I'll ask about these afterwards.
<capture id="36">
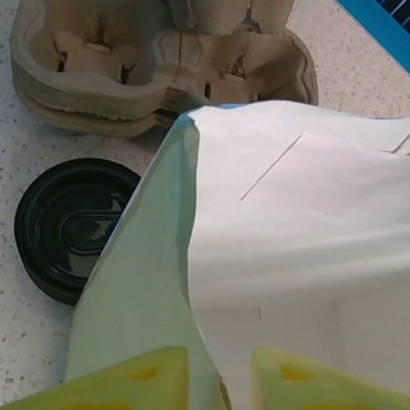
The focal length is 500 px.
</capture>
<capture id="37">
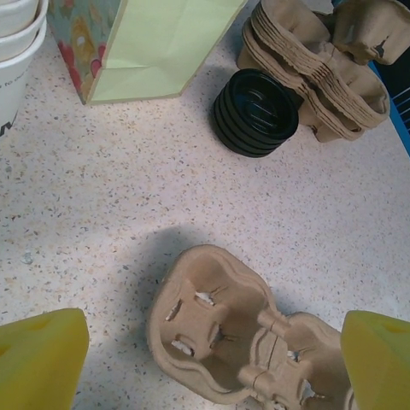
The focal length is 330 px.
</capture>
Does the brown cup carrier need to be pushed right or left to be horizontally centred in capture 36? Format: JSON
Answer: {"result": "right"}
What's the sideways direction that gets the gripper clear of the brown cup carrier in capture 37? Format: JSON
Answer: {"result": "left"}
